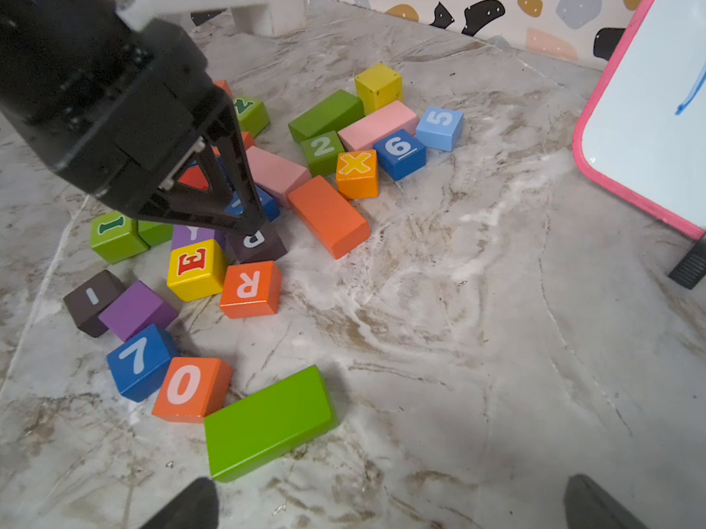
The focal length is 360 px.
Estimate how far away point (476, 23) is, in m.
0.394
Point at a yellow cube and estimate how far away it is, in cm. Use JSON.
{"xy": [380, 82], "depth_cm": 29.0}
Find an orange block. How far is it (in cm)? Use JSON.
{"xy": [193, 392], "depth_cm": 18.5}
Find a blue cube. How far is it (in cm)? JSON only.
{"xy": [401, 150], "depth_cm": 26.5}
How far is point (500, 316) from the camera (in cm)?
20.5
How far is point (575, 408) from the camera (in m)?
0.175
